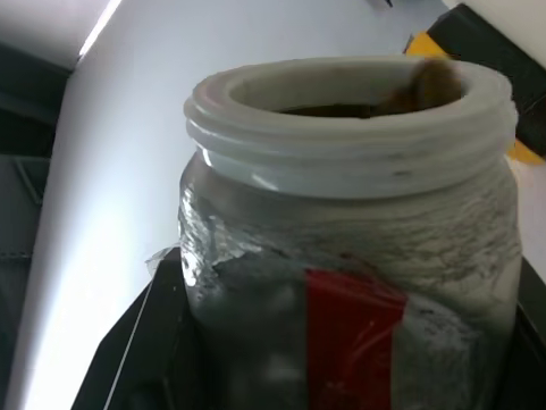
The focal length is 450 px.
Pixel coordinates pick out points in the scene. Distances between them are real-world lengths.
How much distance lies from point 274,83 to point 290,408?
5.0 centimetres

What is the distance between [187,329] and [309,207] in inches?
1.10

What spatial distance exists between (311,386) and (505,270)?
0.102ft

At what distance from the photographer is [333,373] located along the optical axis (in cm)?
6.0

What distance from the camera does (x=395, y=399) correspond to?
61 millimetres

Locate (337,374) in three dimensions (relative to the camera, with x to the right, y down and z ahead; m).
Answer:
(0.009, 0.023, 0.060)

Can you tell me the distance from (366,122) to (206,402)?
52mm

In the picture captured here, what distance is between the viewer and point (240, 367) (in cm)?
6.6

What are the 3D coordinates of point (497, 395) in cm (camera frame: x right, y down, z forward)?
(3.5, 3.0, 6.8)

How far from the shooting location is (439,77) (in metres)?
0.07

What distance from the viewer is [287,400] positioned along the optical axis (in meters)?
0.07

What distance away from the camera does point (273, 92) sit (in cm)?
7.1

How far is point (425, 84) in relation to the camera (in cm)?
6.9

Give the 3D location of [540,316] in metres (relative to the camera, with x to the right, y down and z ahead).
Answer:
(0.040, 0.016, 0.064)

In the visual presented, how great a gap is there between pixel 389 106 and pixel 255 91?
2.2cm

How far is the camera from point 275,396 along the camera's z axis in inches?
2.57

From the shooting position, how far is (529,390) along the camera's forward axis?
0.200 feet
